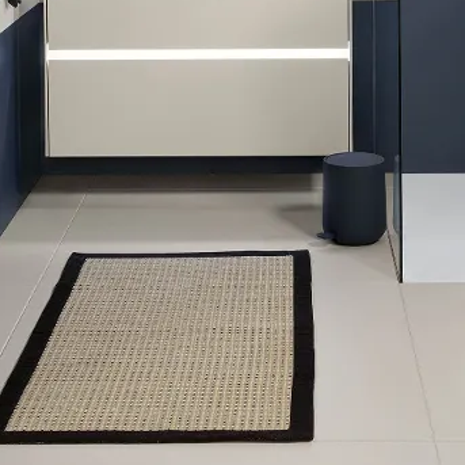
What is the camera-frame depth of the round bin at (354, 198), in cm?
440.6
